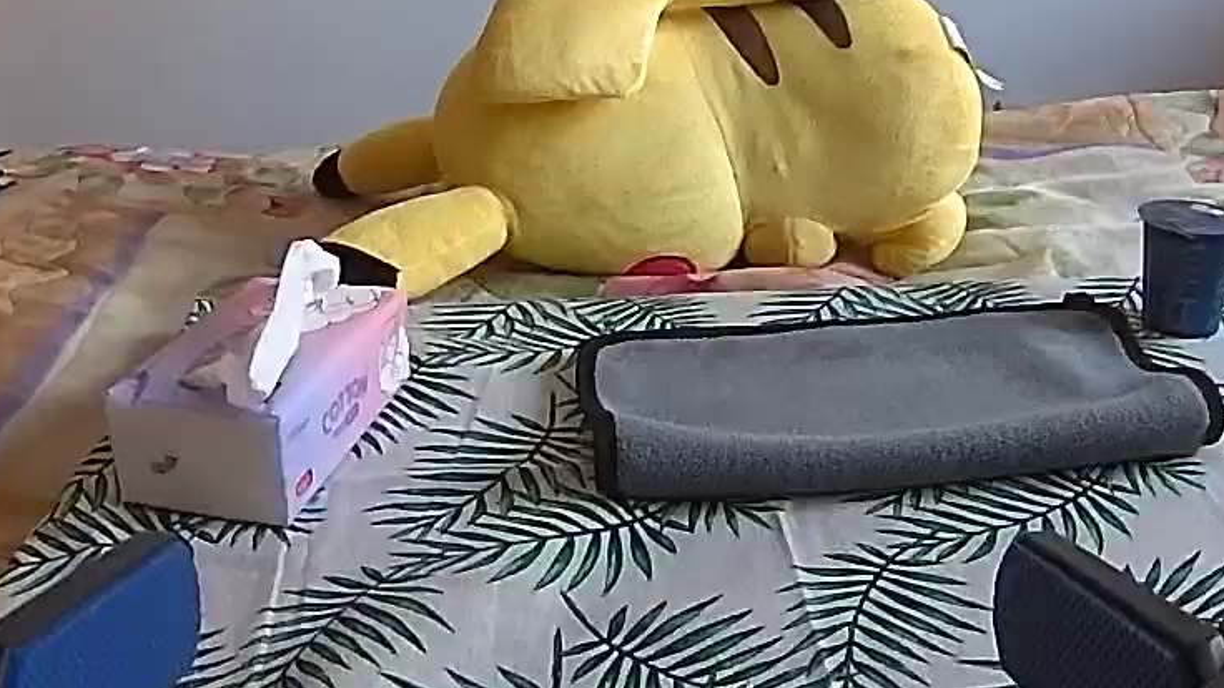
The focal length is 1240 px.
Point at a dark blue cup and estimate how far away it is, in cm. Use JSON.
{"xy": [1189, 263], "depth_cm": 64.2}
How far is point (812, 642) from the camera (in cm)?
41.6
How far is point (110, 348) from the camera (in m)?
0.707
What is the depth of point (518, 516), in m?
0.504
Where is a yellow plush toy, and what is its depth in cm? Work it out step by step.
Location: (695, 138)
Edge pixels: (434, 104), (983, 121)
Size in pixels = sqrt((983 - 434)^2 + (121 - 104)^2) = 549 px
Real size ≈ 38.0 cm
Distance from the camera = focal length * real size / size in pixels = 1240 * 38.0 / 549 = 85.8 cm
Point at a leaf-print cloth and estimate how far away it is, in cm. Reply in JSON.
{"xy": [596, 687], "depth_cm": 39.6}
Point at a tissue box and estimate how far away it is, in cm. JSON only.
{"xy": [263, 404], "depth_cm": 48.4}
